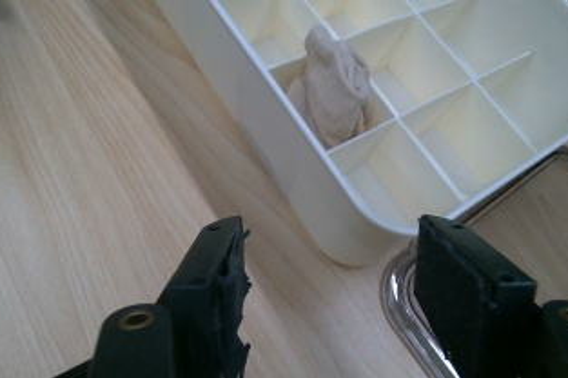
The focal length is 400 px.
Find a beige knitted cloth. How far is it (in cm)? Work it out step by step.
Pixel: (331, 91)
Opposite edges: (306, 53), (364, 130)
Size in the image = √((364 − 306)² + (130 − 53)²) = 96 px
Physical size ≈ 4.9 cm
Depth = focal length × physical size ÷ size in the image = 400 × 4.9 ÷ 96 = 20.4 cm
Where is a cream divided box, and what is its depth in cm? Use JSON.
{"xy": [499, 75], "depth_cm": 25.2}
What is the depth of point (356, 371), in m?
0.208
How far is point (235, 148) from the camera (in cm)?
24.3
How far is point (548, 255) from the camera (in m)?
0.257
